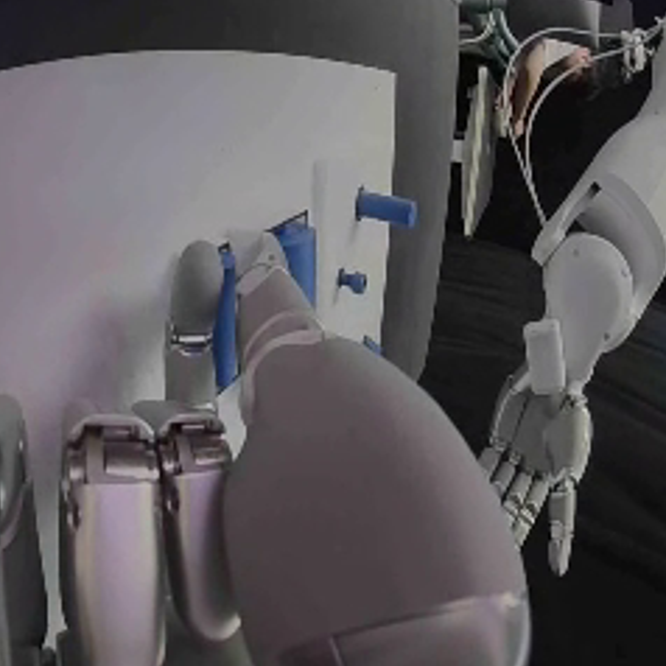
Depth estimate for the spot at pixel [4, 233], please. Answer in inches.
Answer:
About 3.1 in.
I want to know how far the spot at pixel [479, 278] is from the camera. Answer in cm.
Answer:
About 219.4 cm.
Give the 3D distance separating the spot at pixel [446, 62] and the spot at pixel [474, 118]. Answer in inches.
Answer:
About 44.8 in.
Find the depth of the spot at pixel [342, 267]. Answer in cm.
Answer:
About 28.2 cm.
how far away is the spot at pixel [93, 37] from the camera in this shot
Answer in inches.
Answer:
About 3.6 in.
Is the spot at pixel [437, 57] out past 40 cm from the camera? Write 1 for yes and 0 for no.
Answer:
1
